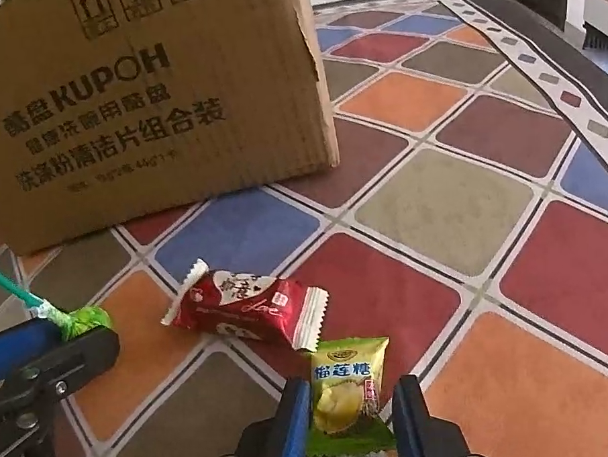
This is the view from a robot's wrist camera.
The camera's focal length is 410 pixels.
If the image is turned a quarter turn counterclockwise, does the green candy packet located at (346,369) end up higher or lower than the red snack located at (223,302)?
Higher.
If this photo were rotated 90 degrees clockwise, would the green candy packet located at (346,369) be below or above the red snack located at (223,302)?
Below.
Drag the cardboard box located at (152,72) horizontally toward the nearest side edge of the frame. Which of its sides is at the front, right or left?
Left.
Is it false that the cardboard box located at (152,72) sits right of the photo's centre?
Yes.
